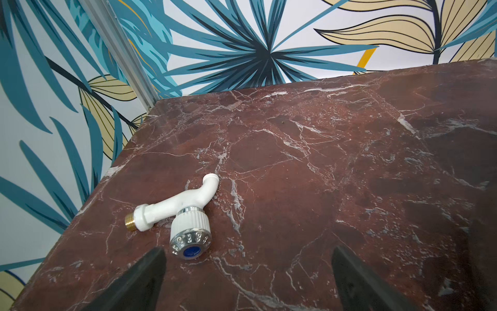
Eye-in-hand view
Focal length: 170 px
Input: Is the white tap fitting at pixel [190, 229] on the gripper's right or left side?
Output: left
Input: Determine if the end effector, advanced 25 mm along its pointing direction, would still be short of the white tap fitting at pixel [190, 229]. Write 1 for yes and 0 for no.
Output: 1
